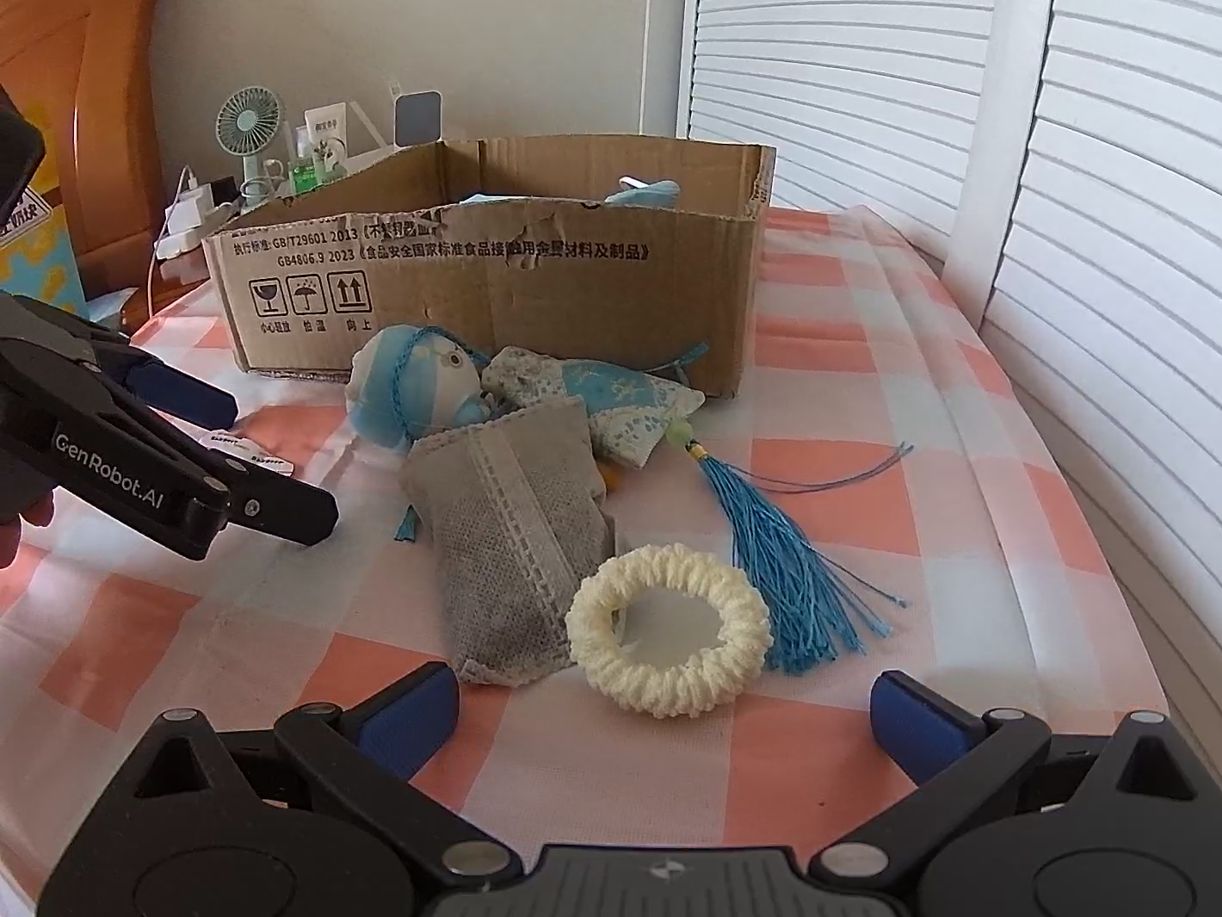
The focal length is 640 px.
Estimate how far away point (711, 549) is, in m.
0.189
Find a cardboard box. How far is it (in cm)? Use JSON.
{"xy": [561, 273], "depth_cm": 22.0}
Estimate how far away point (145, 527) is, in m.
0.111
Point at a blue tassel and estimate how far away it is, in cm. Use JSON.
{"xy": [815, 608], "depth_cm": 16.7}
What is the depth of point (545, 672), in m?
0.157
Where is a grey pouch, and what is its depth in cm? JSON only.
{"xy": [509, 495], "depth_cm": 17.5}
